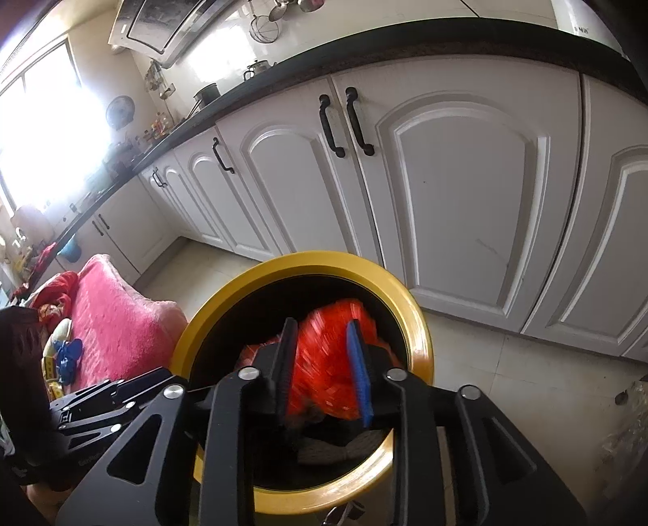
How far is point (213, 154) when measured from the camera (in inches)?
26.18

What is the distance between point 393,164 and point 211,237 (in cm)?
110.9

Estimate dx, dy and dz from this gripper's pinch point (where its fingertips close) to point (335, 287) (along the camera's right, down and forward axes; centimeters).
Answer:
(1.4, -1.2, 15.3)

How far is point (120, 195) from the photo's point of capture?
3.966ft

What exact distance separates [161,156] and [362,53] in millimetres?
1039

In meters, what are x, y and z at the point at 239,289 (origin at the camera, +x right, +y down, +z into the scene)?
(-0.102, 0.030, 0.296)

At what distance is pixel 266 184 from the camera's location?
0.635 meters

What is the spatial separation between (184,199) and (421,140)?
1.143 meters

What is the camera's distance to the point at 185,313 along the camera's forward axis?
113.8cm

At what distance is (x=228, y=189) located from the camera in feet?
2.520

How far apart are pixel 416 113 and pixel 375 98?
68 millimetres

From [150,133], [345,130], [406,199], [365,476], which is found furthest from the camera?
[150,133]

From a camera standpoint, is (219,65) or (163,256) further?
(163,256)

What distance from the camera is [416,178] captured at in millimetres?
387

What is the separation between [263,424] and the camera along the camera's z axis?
67 mm

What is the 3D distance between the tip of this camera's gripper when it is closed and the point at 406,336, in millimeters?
90

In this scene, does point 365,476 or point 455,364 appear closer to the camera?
point 365,476

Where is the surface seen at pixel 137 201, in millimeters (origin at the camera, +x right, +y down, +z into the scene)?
(-1268, -443, 1322)

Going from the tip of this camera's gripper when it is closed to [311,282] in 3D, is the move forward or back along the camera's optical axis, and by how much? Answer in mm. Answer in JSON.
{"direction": "forward", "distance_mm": 165}

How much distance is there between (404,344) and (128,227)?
1.817m

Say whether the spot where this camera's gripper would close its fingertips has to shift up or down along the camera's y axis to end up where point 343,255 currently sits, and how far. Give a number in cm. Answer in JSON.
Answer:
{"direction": "up", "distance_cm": 4.8}

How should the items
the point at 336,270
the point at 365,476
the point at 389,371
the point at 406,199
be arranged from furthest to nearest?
the point at 406,199
the point at 336,270
the point at 365,476
the point at 389,371

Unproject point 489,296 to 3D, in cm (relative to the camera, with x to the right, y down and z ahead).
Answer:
(37.4, 6.9, 46.2)

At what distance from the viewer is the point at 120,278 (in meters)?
0.434

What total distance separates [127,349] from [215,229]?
979 mm

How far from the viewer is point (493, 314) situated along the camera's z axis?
0.488 metres

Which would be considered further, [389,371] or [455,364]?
[455,364]
